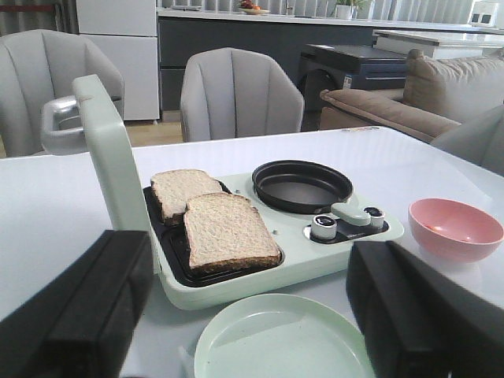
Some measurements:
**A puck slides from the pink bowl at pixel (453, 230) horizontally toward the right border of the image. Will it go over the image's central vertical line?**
no

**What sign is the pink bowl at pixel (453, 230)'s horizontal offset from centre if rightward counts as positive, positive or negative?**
positive

